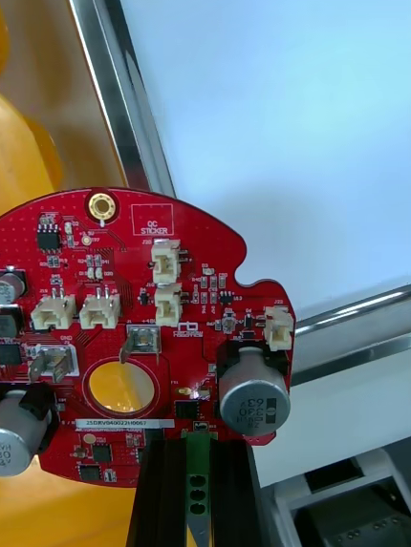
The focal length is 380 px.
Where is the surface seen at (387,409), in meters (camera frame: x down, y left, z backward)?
(0.103, -0.138, -0.285)

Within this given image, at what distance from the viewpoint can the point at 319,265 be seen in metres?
0.23

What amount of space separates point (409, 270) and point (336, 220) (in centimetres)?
6.5

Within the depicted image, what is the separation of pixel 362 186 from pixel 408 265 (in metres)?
0.07

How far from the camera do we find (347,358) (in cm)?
22.2

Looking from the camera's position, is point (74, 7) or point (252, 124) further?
point (252, 124)

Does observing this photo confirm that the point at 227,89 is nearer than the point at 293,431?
Yes

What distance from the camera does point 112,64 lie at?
156 millimetres

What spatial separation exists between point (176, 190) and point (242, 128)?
0.05 m

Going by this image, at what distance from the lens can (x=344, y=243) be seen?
23.0 centimetres

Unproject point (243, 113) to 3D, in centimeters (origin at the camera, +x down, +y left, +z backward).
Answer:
(-8.4, -2.0, -19.6)

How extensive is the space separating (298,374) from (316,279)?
0.06m

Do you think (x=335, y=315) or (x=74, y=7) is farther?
(x=335, y=315)

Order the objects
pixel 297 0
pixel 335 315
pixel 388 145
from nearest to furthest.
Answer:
1. pixel 297 0
2. pixel 388 145
3. pixel 335 315

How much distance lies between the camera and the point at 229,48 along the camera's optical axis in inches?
7.27

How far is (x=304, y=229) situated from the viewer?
222mm

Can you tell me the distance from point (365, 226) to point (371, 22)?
108mm

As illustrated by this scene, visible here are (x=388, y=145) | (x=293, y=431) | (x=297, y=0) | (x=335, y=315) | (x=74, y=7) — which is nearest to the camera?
(x=74, y=7)

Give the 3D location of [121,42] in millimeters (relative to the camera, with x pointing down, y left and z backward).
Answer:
(-105, 38, -168)

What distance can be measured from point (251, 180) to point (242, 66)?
5.7cm

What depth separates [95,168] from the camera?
194 millimetres

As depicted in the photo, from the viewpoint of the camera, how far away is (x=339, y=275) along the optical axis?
9.33 inches

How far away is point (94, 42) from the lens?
152mm
